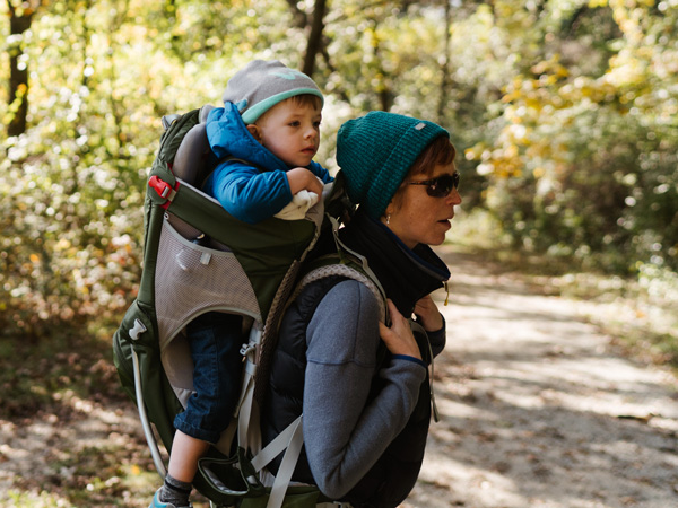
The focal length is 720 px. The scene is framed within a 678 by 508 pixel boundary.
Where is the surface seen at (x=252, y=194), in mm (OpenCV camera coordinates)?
(-208, -143, 1717)

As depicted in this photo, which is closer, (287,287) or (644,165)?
(287,287)

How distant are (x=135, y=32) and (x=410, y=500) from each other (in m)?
4.82

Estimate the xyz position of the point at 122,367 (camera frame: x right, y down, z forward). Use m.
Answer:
(-0.62, 0.32, 2.01)

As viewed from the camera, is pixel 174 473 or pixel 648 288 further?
pixel 648 288

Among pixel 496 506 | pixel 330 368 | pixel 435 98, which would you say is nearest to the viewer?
pixel 330 368

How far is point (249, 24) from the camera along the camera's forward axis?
26.8ft

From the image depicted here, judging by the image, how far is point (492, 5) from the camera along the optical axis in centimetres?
1903

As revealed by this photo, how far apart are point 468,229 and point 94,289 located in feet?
52.1

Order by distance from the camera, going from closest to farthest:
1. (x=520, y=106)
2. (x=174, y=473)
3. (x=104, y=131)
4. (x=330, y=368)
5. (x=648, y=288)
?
(x=330, y=368), (x=174, y=473), (x=104, y=131), (x=520, y=106), (x=648, y=288)

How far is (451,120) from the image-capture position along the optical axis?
2213 cm

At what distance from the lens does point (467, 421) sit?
6.48m

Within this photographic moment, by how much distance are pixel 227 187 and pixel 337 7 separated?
895cm

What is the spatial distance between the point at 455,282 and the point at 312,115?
11692mm

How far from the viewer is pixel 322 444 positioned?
1.67 m

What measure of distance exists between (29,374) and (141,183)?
1.90 m

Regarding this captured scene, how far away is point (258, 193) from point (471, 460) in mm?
4477

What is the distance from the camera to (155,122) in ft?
20.6

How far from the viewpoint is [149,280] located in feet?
6.10

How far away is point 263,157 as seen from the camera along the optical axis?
1974 mm

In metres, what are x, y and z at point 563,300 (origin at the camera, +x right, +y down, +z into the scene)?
(3.72, 0.78, 12.28)

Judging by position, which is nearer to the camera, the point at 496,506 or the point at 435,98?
the point at 496,506

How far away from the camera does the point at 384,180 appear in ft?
6.18
